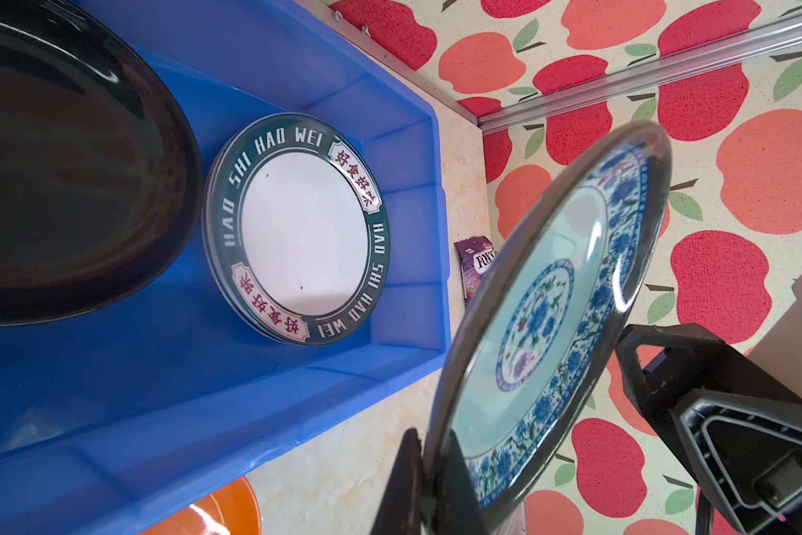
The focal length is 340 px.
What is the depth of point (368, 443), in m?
0.370
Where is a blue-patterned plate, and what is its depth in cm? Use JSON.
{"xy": [541, 327], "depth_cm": 13.4}
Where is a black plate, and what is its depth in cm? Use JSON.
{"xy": [76, 166], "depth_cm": 17.2}
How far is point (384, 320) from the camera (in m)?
0.371
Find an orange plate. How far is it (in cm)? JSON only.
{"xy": [214, 531], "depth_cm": 22.8}
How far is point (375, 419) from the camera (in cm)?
38.3
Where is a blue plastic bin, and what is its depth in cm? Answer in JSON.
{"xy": [116, 409], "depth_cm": 19.3}
